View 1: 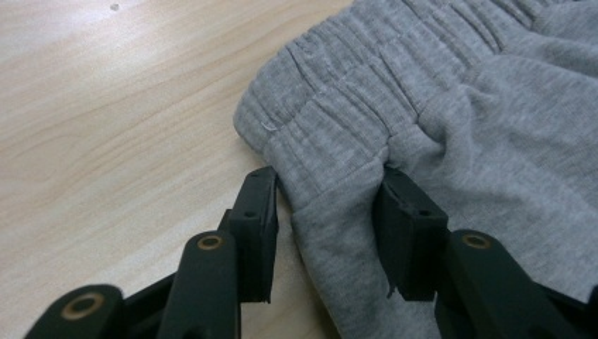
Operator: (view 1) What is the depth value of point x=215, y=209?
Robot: 12 cm
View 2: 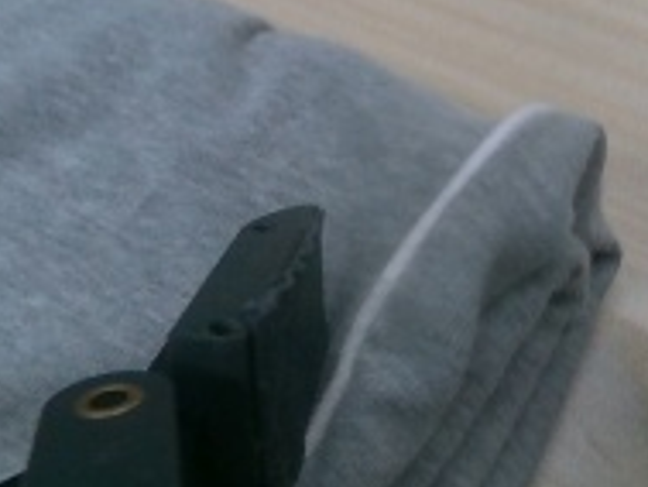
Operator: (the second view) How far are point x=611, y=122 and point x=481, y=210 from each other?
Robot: 6 cm
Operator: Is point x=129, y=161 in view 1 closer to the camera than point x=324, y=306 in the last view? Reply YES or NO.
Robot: NO
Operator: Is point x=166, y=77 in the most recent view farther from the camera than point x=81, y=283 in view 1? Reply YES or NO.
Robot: YES
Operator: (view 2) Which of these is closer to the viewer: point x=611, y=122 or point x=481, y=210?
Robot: point x=481, y=210
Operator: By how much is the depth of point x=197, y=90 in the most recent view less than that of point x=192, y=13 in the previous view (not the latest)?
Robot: 2 cm
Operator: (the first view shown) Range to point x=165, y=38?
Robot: 14 cm
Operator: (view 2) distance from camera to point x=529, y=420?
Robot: 11 cm
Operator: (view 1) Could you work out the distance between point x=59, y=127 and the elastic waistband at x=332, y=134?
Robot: 11 cm
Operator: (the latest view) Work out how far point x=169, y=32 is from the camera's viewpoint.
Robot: 14 cm
